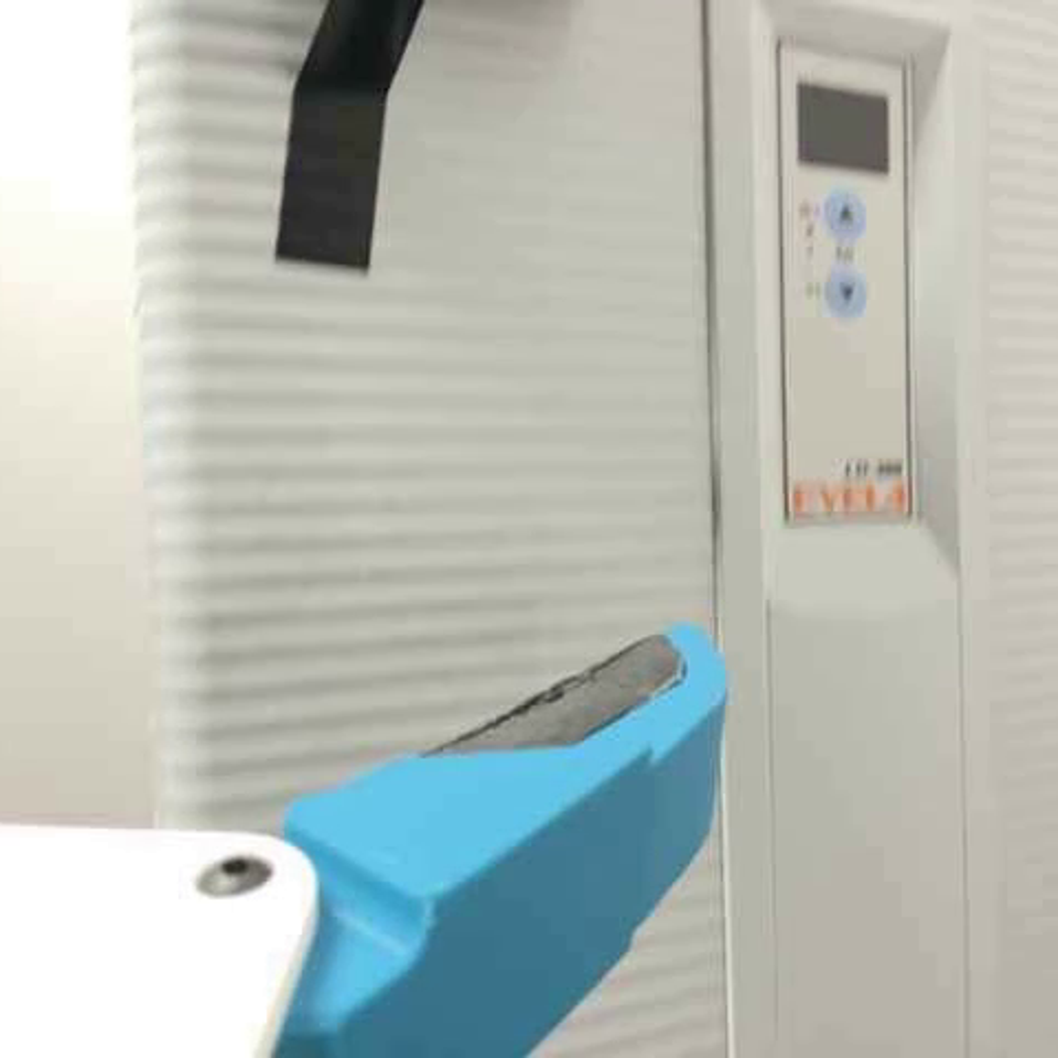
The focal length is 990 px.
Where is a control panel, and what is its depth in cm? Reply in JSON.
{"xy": [847, 395], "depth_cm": 24.0}
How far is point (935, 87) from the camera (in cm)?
24.4
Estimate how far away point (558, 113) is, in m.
0.210
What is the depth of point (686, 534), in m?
0.224
